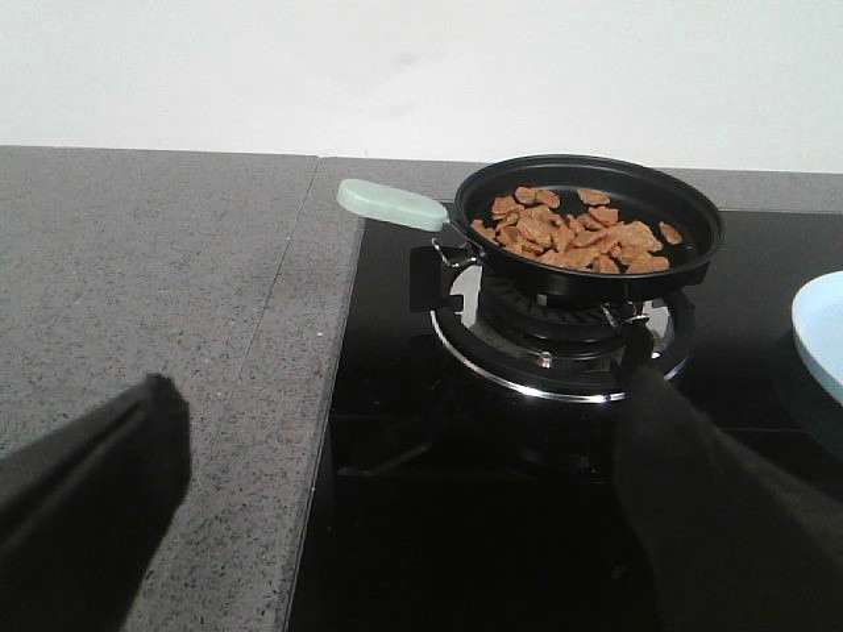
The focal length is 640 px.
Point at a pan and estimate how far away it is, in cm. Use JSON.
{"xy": [648, 196], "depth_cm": 44.8}
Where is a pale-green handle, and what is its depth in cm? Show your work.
Location: (373, 200)
Edge pixels: (337, 192), (446, 217)
Span in pixels = √((446 - 337)² + (217 - 192)²) = 112 px
Real span ≈ 6.2 cm
Depth = focal length · real span / span in pixels = 640 · 6.2 / 112 = 35.4 cm
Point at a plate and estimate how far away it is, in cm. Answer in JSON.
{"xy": [818, 303], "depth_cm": 44.6}
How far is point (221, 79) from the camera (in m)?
0.638
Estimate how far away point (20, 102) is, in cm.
65.5
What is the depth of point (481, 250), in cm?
37.0
